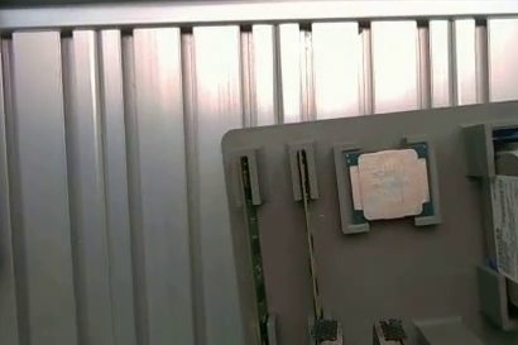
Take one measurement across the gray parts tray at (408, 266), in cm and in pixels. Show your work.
Actual size ≈ 16.6 cm
Edge pixels: (238, 275), (484, 249)
Size in pixels = sqrt((484 - 238)^2 + (275 - 249)^2) = 247 px
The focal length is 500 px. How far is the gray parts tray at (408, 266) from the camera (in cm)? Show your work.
Depth = focal length * actual size / size in pixels = 500 * 16.6 / 247 = 33.6 cm
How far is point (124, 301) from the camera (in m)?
0.336
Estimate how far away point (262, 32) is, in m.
0.335
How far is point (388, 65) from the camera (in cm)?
33.7
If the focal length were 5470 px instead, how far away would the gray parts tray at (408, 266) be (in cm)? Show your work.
Depth = focal length * actual size / size in pixels = 5470 * 16.6 / 247 = 367.6 cm
